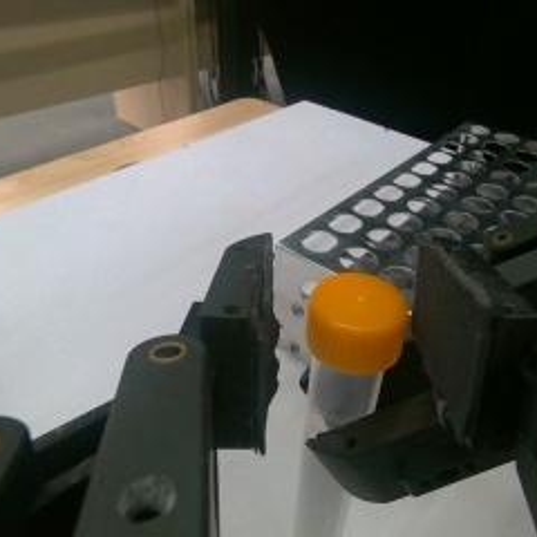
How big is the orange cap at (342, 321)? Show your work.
Physical size ≈ 2.0 cm
Edges: (307, 315), (406, 332)
Size in pixels = √((406 − 307)² + (332 − 315)²) = 100 px
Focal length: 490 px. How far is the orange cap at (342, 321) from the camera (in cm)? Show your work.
Depth = focal length × physical size ÷ size in pixels = 490 × 2.0 ÷ 100 = 9.8 cm
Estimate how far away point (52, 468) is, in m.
0.07
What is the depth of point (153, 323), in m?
0.30
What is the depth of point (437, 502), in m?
0.22
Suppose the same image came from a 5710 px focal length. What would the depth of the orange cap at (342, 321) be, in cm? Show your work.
Depth = focal length × physical size ÷ size in pixels = 5710 × 2.0 ÷ 100 = 114.2 cm
